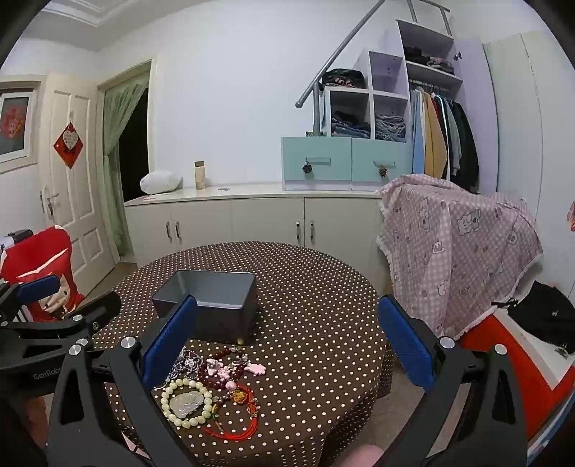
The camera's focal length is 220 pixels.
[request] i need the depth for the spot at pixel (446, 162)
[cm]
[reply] 96.3
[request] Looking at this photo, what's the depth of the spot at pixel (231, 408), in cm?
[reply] 18.3
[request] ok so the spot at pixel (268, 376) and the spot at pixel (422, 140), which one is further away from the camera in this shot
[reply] spot at pixel (422, 140)
